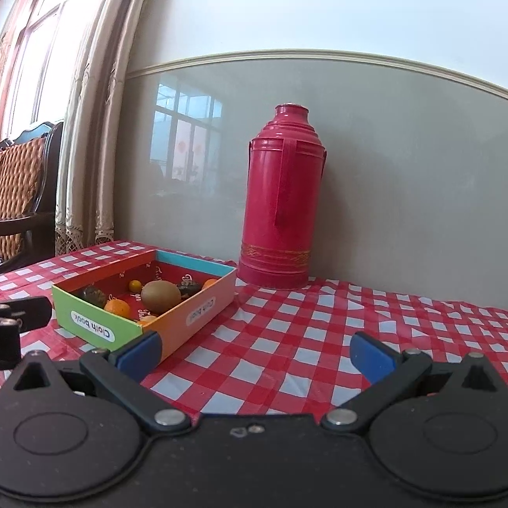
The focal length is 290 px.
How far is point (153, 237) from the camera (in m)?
0.815
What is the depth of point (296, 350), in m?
0.357
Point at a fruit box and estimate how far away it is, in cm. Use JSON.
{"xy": [102, 328], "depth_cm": 27.8}
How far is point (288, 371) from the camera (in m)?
0.311
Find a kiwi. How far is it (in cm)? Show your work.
Location: (158, 295)
Endpoints: (144, 305), (176, 285)
Span in pixels = sqrt((176 - 144)^2 + (305 - 285)^2) = 38 px
Actual span: about 5.4 cm
Depth = focal length * actual span / span in pixels = 290 * 5.4 / 38 = 41.2 cm
